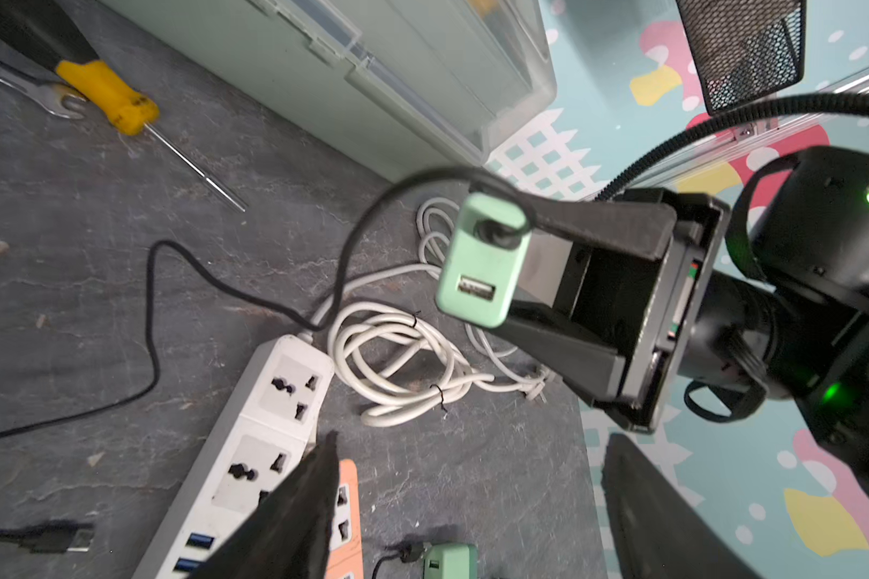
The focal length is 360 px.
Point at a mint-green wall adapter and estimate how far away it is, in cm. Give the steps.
Pixel: (486, 251)
Edges: (466, 321), (502, 199)
Size in pixels = sqrt((502 - 466)^2 + (321 - 199)^2) = 127 px
Real size ≈ 4.1 cm
Distance from the camera = focal length * real size / size in pixels = 360 * 4.1 / 127 = 11.6 cm
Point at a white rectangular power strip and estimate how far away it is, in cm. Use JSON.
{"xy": [257, 441], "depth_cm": 21.8}
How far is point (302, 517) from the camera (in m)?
0.079
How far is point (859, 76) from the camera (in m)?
0.586
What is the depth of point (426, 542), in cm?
32.5
